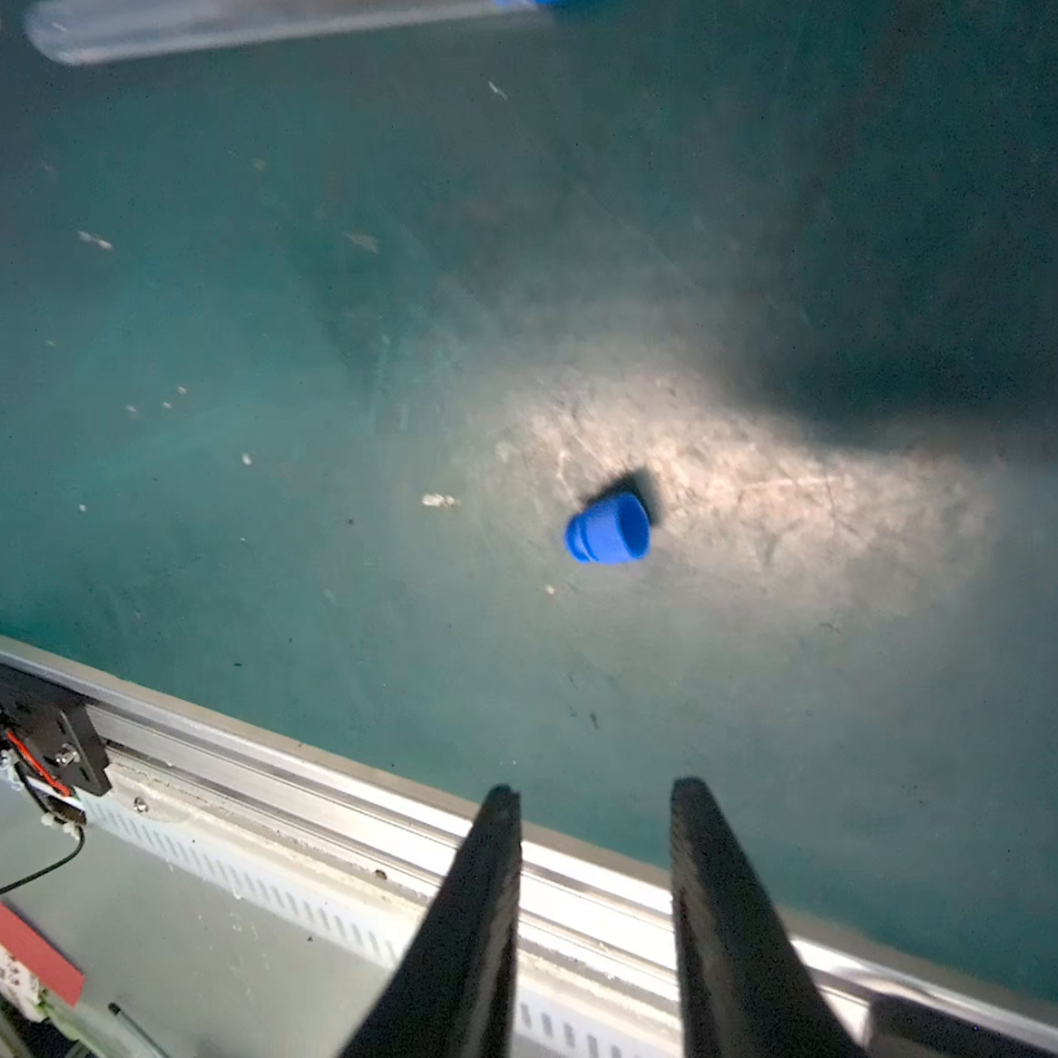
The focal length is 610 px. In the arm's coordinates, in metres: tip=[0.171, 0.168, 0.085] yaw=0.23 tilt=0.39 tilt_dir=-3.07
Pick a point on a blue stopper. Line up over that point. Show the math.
Blue stopper: at (609, 530)
Spot straight below the gripper: (694, 578)
Gap right in the picture ≈ -0.021 m
Gap up in the picture ≈ 0.013 m
Picture right, in the arm's axes = (cos(yaw), sin(yaw)) = (cos(0.23), sin(0.23)) = (0.974, 0.228)
Picture up, in the arm's axes = (-sin(yaw), cos(yaw)) = (-0.228, 0.974)
Move = gap right · picture right + gap up · picture up = -0.021 · (0.974, 0.228) + 0.013 · (-0.228, 0.974) = (-0.023, 0.008) m
New position = tip + move = (0.171, 0.168) + (-0.023, 0.008) = (0.148, 0.176) m
Distance to move = √((-0.023)² + 0.008²) = 0.024 m
Lined up before moving (within 0.02 m)? 0.024 ≥ 0.02, so no
